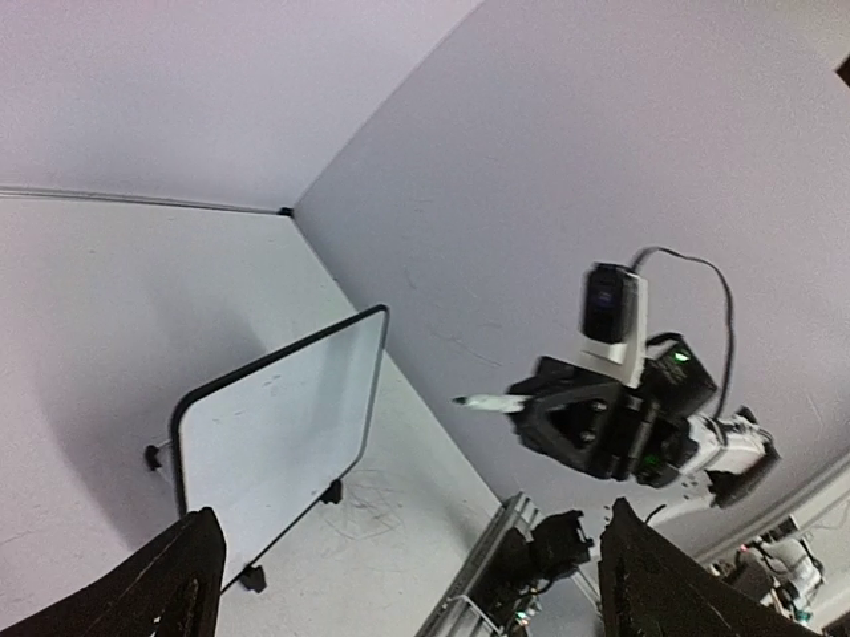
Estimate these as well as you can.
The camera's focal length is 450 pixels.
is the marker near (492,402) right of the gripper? yes
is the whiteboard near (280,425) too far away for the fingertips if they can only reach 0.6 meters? no
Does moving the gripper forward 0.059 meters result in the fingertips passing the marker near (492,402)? no
